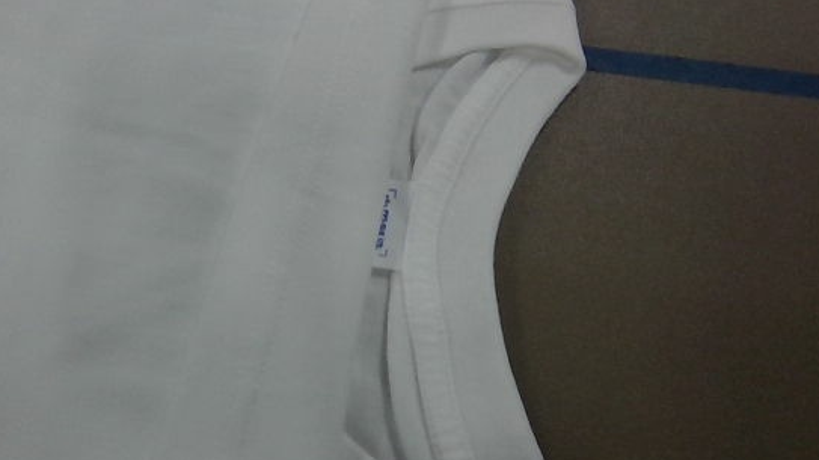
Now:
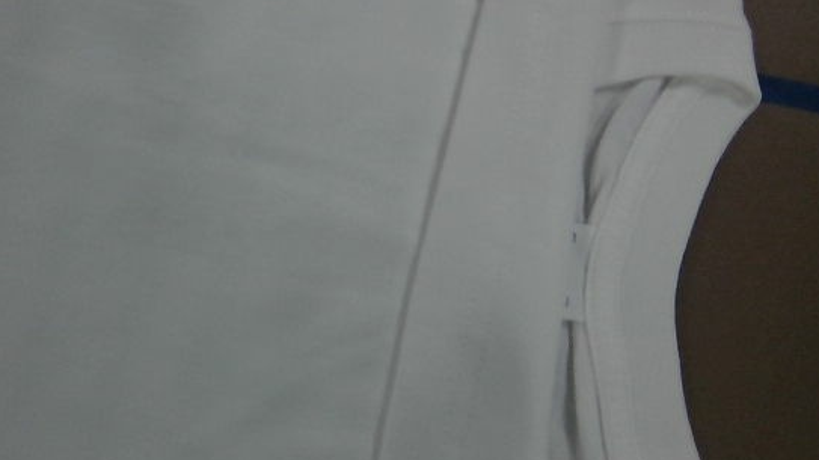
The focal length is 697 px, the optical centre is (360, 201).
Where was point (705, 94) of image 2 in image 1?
[532, 64]
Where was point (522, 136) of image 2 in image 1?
[344, 103]
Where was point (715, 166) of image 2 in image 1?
[543, 127]
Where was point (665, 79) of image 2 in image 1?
[491, 52]
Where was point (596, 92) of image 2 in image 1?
[422, 68]
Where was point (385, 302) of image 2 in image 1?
[200, 251]
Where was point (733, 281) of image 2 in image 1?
[564, 233]
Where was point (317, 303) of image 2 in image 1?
[135, 252]
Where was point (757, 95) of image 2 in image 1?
[582, 61]
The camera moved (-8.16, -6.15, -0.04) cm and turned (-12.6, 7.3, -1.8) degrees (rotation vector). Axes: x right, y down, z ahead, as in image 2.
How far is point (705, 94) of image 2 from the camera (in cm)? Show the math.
Same point in image 1: (532, 64)
Lens distortion: small
With the camera's turn undone = (532, 64) rotated by (12.6, -7.3, 1.8) degrees = (455, -95)
Shift in x = 455 - 705 = -250 px
Pixels from centre = 455 - 360 = 95 px
Depth = (focal length * move right - pixels from centre * move ahead) / shift = (697 * (-8.16) - 95 * (-0.04)) / (-250) = (-5687.52 - (-3.8)) / (-250) = -5683.72 / (-250) = 22.7 cm
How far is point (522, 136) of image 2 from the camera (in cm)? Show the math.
Same point in image 1: (344, 103)
Lens distortion: small
With the camera's turn undone = (344, 103) rotated by (12.6, -7.3, 1.8) degrees = (256, -65)
Shift in x = 256 - 522 = -266 px
Pixels from centre = 256 - 360 = -104 px
Depth = (focal length * move right - pixels from centre * move ahead) / shift = (697 * (-8.16) - (-104) * (-0.04)) / (-266) = (-5687.52 - 4.16) / (-266) = -5691.68 / (-266) = 21.4 cm
